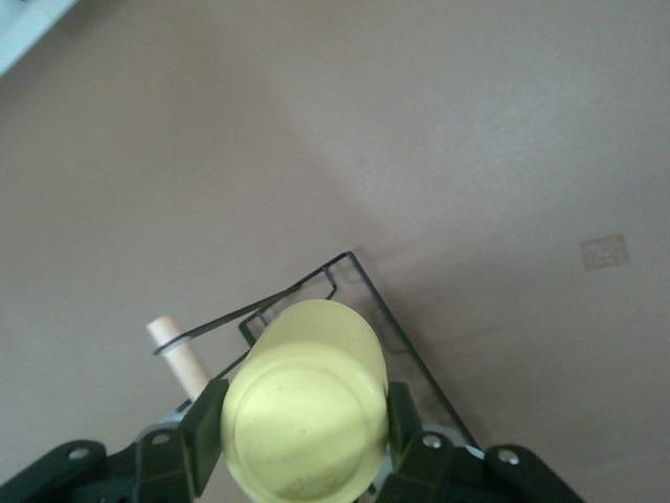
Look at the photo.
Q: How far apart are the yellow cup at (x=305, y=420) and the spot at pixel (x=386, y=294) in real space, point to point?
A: 22.9 centimetres
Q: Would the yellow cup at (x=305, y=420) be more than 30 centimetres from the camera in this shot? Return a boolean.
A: false
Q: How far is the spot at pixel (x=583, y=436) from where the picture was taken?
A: 31.7 centimetres
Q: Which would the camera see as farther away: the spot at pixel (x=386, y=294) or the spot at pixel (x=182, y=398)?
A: the spot at pixel (x=182, y=398)
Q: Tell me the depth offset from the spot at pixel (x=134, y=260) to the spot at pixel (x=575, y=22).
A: -13.5 centimetres
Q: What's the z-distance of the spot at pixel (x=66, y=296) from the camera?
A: 46.5 centimetres
